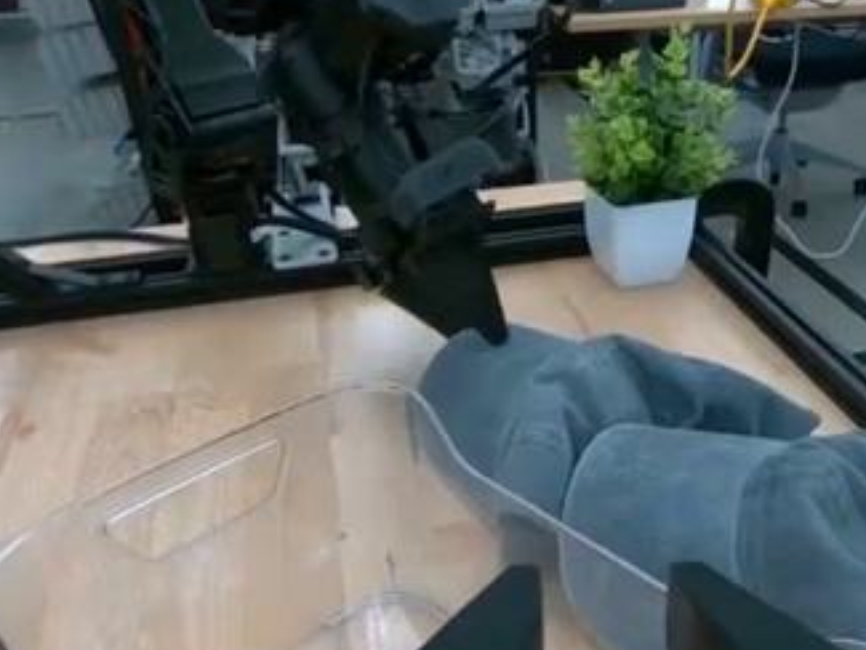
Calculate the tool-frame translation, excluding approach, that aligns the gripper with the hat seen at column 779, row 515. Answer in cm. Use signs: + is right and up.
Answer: (+9.2, -8.4)
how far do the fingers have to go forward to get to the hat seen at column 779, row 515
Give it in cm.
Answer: 20.8
